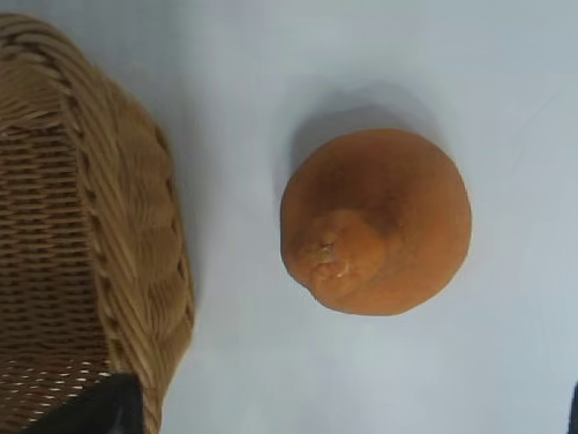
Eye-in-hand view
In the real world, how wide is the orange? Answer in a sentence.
It measures about 8.4 cm.
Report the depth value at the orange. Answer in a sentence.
The depth is 22.2 cm.
